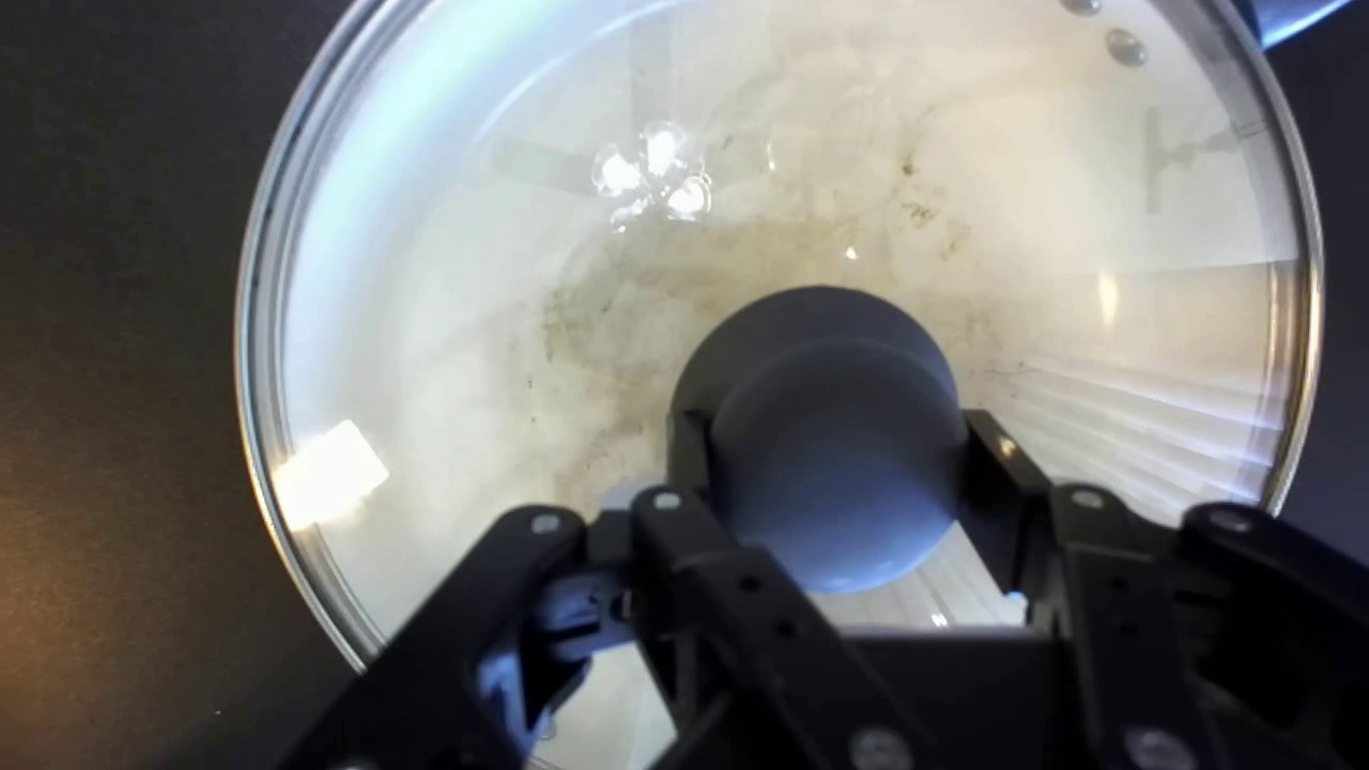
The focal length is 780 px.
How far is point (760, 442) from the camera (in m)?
0.155
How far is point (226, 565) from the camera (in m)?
0.280
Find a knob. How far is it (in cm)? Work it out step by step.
Position in the image: (835, 375)
Endpoints: (710, 334), (947, 528)
Span in the image = √((947 − 710)² + (528 − 334)²) = 306 px
Physical span ≈ 6.5 cm
Depth = focal length × physical span ÷ span in the image = 780 × 6.5 ÷ 306 = 16.6 cm
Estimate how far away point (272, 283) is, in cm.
19.5
